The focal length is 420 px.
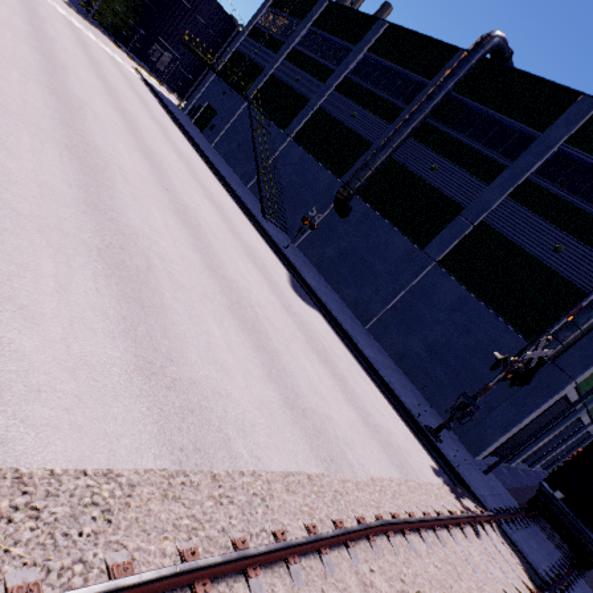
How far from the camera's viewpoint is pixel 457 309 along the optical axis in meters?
20.6

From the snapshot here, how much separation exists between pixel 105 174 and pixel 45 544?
34.8 ft

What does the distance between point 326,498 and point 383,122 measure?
25126 millimetres

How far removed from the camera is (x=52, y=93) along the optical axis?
13978mm

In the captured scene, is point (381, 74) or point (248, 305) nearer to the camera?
point (248, 305)

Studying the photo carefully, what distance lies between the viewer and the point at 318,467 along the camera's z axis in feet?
26.3

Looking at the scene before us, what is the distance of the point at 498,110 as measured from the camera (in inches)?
901

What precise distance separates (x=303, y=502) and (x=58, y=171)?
345 inches

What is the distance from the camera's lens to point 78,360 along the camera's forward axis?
5.41m

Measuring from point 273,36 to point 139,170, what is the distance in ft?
98.5

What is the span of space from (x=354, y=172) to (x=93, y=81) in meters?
14.7

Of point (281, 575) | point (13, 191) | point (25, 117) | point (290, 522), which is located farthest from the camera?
point (25, 117)

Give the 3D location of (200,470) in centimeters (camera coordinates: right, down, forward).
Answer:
(-127, 230, 552)

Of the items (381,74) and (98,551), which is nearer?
(98,551)

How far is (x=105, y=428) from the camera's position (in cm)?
490

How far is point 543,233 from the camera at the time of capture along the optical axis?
19.6 metres

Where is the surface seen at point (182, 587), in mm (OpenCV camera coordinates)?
(-1082, 2738, 3922)

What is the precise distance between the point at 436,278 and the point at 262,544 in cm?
1857

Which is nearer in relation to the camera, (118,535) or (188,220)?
(118,535)

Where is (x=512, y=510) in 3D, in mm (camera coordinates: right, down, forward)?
(7886, 7829, 15837)

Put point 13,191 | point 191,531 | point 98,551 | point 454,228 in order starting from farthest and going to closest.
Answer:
point 454,228 > point 13,191 > point 191,531 > point 98,551

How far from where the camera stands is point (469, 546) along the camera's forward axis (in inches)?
406

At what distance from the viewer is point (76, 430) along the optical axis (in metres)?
4.56
